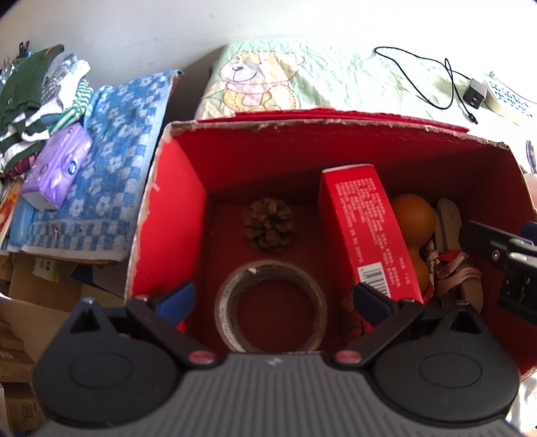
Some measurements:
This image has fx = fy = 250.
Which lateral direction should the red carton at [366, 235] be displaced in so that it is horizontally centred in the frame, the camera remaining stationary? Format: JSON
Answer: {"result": "left"}
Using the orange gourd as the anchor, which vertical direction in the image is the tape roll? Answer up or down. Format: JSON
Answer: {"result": "down"}
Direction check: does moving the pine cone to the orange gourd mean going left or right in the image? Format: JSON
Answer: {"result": "right"}
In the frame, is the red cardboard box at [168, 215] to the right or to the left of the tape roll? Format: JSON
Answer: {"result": "left"}
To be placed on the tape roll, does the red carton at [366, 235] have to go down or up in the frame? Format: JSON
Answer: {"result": "down"}
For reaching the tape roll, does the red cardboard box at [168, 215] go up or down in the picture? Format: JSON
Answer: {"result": "down"}
